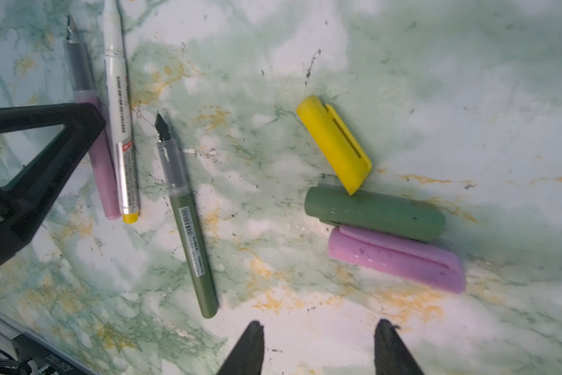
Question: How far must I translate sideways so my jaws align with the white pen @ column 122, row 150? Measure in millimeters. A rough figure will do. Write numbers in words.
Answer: Left: one hundred twenty millimetres.

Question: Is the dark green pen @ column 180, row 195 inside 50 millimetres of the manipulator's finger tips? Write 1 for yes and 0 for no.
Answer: 0

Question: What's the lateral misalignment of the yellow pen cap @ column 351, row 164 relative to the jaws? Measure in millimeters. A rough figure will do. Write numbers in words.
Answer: Right: fifteen millimetres.

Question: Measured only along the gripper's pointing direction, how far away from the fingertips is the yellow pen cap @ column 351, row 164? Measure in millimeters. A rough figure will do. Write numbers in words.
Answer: Forty-one millimetres.

